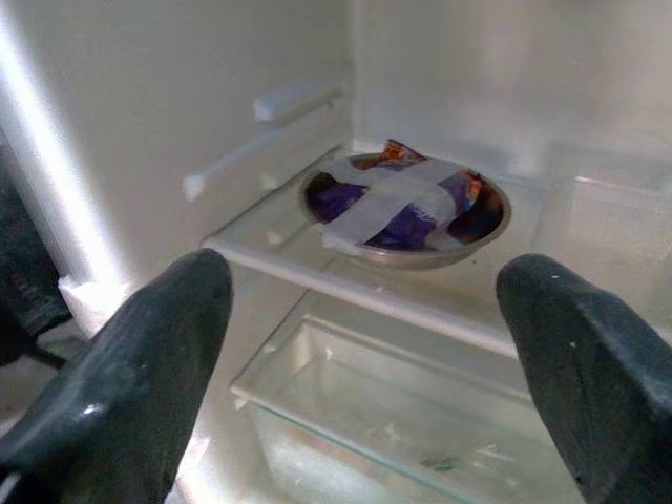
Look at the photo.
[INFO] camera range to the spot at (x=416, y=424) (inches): 18
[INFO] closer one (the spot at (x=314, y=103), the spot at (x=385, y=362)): spot at (x=314, y=103)
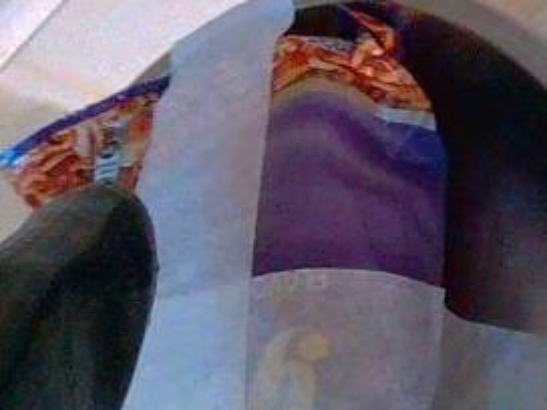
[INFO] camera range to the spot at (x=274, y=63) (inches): 5
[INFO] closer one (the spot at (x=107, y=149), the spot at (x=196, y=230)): spot at (x=196, y=230)
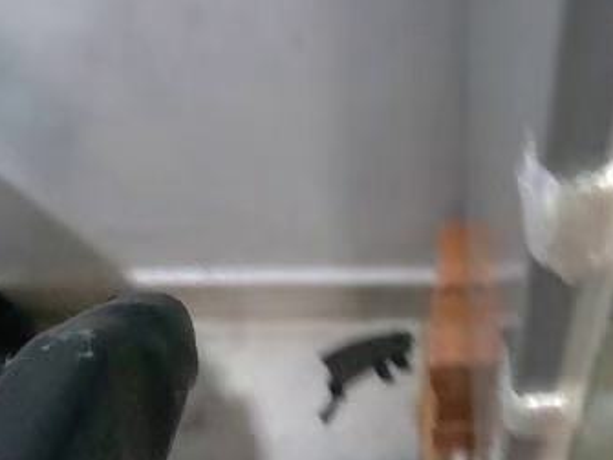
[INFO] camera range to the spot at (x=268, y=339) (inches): 38
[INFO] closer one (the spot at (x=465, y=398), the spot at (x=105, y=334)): spot at (x=105, y=334)
